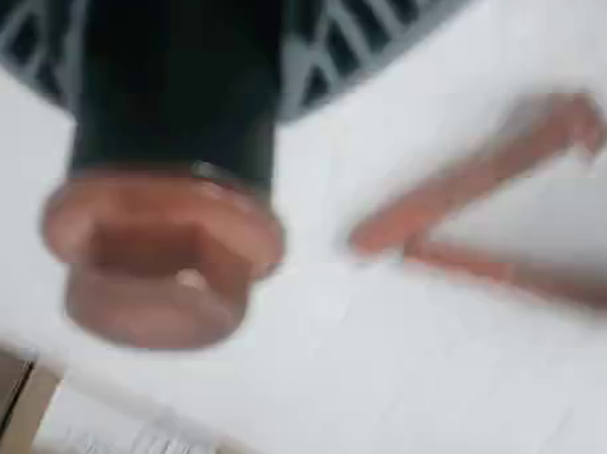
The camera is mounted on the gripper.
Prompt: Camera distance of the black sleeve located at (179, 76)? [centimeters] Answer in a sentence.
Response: The range from the camera to the black sleeve located at (179, 76) is 9.6 cm.

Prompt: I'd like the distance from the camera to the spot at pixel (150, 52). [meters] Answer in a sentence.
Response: The z-distance from the camera to the spot at pixel (150, 52) is 0.098 m.

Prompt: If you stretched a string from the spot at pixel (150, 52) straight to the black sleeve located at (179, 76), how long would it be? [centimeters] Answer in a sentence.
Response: The distance from the spot at pixel (150, 52) to the black sleeve located at (179, 76) is 0.7 cm.

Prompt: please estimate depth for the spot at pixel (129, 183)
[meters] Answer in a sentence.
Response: The spot at pixel (129, 183) has a depth from the camera of 0.089 m.

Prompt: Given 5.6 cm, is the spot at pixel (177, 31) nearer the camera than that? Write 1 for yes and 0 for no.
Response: 0

